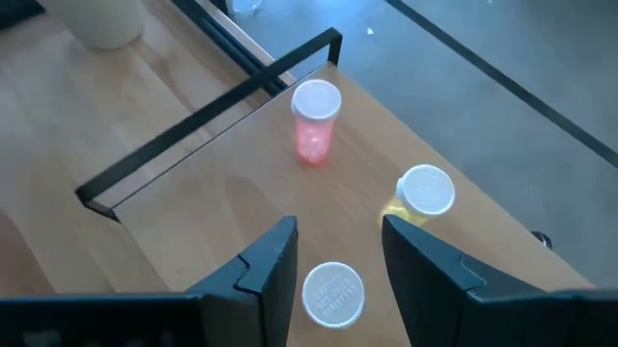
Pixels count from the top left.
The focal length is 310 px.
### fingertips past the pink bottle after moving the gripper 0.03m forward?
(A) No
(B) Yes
(A) No

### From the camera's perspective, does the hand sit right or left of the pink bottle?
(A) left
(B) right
(B) right

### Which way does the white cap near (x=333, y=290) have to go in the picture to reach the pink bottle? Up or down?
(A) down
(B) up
(B) up

